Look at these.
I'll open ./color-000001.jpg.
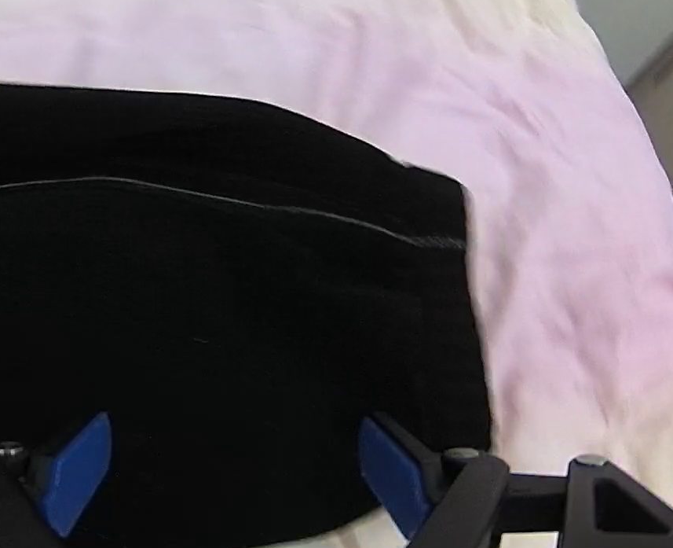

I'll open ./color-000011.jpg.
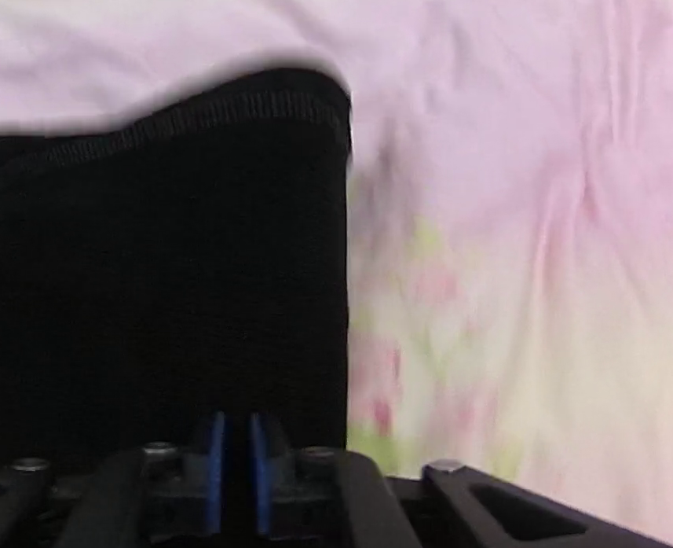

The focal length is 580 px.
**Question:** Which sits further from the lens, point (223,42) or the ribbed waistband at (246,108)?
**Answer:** Point (223,42)

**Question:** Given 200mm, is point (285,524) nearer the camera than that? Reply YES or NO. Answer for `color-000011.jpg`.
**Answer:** YES

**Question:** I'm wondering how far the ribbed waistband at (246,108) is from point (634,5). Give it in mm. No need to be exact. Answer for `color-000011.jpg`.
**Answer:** Approximately 361mm

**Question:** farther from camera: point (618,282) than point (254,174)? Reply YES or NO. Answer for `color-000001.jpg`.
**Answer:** YES

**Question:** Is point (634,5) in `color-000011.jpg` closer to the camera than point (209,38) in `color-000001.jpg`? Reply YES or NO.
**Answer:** NO

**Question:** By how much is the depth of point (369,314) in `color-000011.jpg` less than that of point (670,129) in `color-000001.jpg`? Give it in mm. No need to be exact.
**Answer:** 1103mm

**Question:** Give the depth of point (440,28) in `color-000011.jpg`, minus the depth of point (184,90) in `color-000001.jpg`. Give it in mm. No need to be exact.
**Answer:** 88mm

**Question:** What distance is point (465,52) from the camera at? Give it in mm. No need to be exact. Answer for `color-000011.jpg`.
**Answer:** Approximately 332mm

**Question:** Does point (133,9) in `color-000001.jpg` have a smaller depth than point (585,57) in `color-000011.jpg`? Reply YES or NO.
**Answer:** YES

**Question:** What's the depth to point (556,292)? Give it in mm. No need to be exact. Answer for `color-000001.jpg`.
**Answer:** Approximately 324mm

